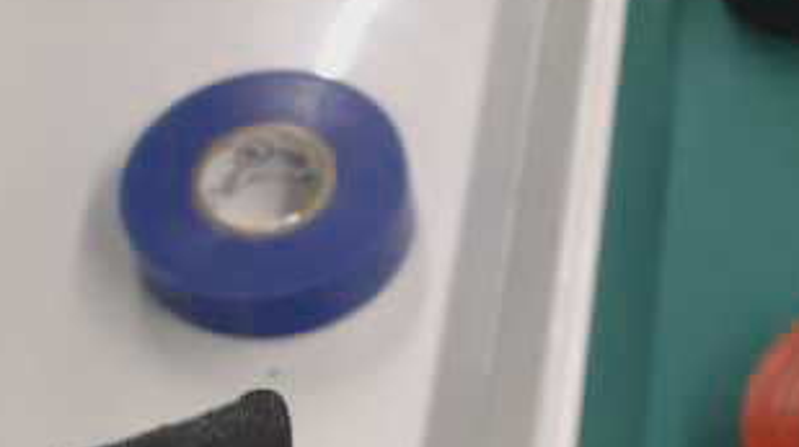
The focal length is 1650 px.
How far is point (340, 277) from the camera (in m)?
0.410
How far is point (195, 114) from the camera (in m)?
0.437
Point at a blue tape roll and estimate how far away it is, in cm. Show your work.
Pixel: (265, 200)
Edges: (126, 227), (407, 180)
Span in the image = √((407 − 126)² + (227 − 180)²) = 285 px
Physical span ≈ 7.2 cm
Distance from the camera = focal length × physical span ÷ span in the image = 1650 × 7.2 ÷ 285 = 41.7 cm
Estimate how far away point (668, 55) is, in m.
0.473
